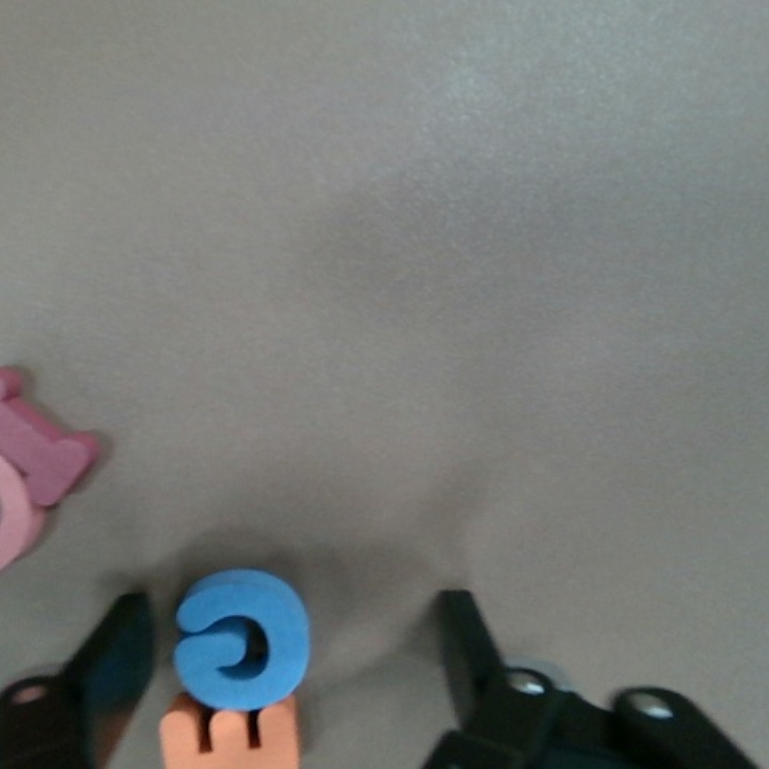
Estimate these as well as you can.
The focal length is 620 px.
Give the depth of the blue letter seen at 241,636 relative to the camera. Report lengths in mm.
139 millimetres
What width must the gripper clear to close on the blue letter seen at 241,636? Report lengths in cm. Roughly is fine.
3 centimetres
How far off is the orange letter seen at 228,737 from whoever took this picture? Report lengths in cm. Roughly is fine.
14 centimetres
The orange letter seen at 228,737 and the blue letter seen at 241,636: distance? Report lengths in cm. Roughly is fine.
2 centimetres
